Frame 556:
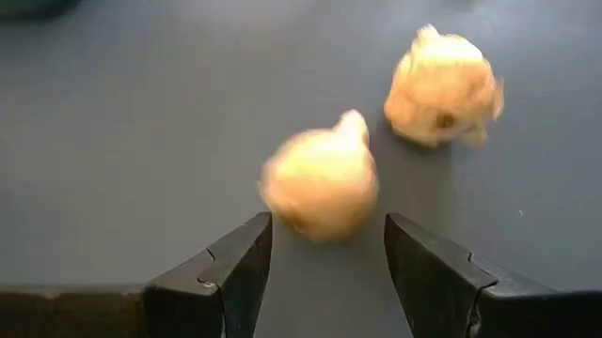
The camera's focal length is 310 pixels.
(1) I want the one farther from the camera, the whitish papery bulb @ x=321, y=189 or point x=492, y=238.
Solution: Point x=492, y=238
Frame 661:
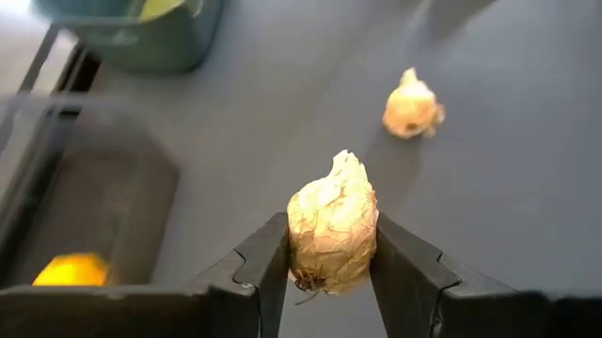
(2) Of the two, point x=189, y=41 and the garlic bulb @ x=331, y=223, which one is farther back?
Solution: Point x=189, y=41
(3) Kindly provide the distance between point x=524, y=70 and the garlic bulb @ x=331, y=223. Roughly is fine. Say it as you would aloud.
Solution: Twenty-nine centimetres
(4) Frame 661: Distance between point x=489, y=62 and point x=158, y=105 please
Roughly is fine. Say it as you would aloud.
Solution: Thirty-three centimetres
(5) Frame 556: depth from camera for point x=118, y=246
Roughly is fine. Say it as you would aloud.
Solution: Thirteen centimetres
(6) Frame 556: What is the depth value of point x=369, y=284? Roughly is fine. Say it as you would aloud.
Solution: Twelve centimetres
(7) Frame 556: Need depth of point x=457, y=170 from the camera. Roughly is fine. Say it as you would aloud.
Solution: Fourteen centimetres
